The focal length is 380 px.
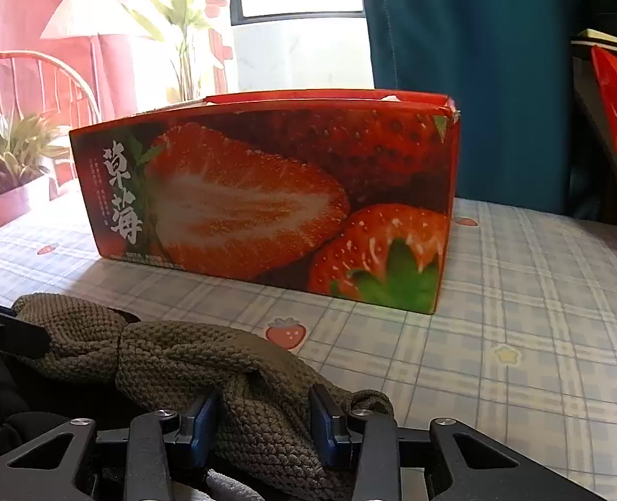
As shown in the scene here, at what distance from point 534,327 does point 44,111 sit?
2.512ft

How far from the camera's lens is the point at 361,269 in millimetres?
241

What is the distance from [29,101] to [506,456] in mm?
759

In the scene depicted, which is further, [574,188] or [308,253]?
[574,188]

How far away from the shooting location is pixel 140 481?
0.179ft

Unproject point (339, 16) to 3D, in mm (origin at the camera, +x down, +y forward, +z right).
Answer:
(-1282, 1795, 205)

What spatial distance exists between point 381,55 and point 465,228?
269 millimetres

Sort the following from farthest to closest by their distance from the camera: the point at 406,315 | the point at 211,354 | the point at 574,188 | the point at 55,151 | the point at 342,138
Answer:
the point at 55,151, the point at 574,188, the point at 406,315, the point at 342,138, the point at 211,354

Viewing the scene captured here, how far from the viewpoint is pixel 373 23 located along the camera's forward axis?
0.454 m

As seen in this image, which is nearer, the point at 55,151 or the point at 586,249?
the point at 586,249

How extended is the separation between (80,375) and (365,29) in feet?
6.951

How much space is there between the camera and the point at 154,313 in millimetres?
250

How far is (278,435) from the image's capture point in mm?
113

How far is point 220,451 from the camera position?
0.372 feet

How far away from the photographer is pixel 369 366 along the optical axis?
19.9 cm

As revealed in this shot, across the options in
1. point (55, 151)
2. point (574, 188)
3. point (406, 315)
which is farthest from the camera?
point (55, 151)

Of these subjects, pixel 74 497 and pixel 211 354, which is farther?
pixel 211 354

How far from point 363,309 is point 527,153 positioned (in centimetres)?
36.8

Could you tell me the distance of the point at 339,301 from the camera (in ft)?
0.837

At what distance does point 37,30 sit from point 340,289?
70.2 centimetres

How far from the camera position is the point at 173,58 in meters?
0.819

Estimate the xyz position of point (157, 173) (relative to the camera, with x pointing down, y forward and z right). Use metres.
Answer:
(-0.060, 0.264, -0.110)

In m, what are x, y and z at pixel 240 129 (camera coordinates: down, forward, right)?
(-0.076, 0.227, -0.040)
